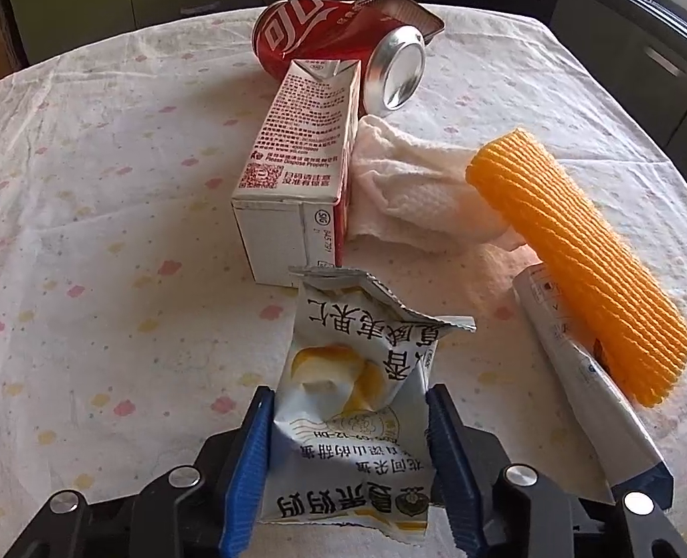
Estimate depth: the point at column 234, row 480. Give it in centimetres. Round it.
7 cm.
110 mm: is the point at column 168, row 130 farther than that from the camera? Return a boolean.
True
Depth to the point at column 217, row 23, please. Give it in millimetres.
296 mm.
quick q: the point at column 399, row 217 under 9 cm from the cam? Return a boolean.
False
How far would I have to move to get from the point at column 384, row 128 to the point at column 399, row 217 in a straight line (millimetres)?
50 mm.
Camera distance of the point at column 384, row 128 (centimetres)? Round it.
20 cm.
